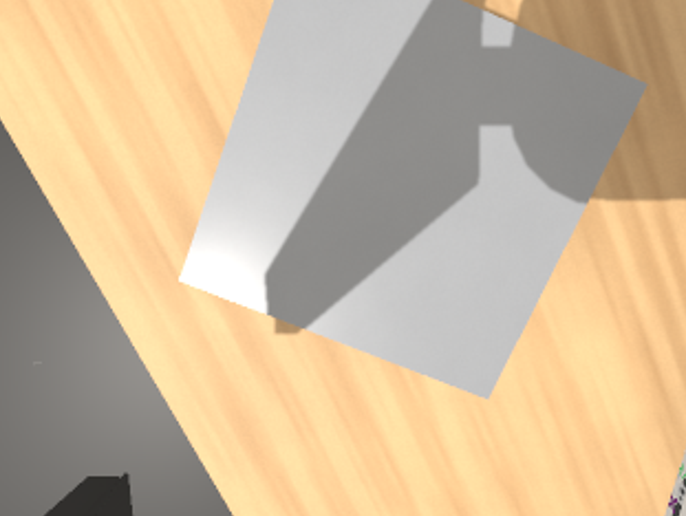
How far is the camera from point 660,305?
14.8cm

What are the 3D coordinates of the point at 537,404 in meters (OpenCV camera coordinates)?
(0.057, 0.043, 0.156)

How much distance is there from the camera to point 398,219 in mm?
144

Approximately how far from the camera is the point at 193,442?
6.47 inches

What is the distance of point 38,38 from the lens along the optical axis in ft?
0.466

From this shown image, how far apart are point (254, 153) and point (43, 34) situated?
0.195 feet

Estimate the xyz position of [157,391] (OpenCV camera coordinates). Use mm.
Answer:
(-54, 40, 164)

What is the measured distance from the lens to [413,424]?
160mm

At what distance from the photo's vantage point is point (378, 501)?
166 mm

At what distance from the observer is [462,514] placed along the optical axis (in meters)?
0.165

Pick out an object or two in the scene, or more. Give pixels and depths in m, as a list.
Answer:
- tile (402, 168): 0.141 m

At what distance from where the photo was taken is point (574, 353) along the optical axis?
153mm
